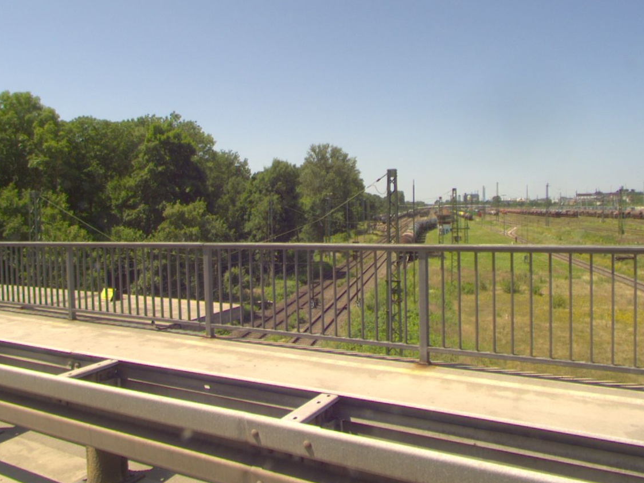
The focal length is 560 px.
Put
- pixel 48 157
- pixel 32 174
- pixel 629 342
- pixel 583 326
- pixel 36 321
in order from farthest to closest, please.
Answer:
pixel 32 174 > pixel 48 157 > pixel 583 326 > pixel 629 342 > pixel 36 321

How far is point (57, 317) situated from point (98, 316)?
22.5 inches

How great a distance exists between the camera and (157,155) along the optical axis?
66013 millimetres

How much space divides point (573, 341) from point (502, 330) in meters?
5.16

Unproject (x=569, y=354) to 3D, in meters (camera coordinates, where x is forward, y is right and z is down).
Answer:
(37.59, 15.58, 6.93)

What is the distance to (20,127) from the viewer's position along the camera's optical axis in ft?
210

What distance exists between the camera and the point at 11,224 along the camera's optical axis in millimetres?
45316

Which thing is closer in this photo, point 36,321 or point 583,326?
point 36,321

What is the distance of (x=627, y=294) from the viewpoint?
203 ft

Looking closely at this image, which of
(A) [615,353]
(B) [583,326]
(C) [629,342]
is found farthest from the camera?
(B) [583,326]

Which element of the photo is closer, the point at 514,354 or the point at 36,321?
the point at 36,321

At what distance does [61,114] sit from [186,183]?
1730cm

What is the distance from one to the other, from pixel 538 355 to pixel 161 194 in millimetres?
45030

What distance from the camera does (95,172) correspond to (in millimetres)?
68426

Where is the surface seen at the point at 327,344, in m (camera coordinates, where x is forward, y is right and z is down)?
(40.31, 0.30, 7.00)

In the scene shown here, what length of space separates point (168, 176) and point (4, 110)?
19.9 meters

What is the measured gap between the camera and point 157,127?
222 feet

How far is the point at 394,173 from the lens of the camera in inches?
920

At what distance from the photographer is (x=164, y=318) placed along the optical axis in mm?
6851

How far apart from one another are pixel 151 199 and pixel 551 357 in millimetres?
47456

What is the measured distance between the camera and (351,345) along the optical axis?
1552 inches

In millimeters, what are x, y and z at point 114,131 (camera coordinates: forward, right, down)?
(69244, -26439, -13518)

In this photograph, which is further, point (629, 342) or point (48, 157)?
point (48, 157)
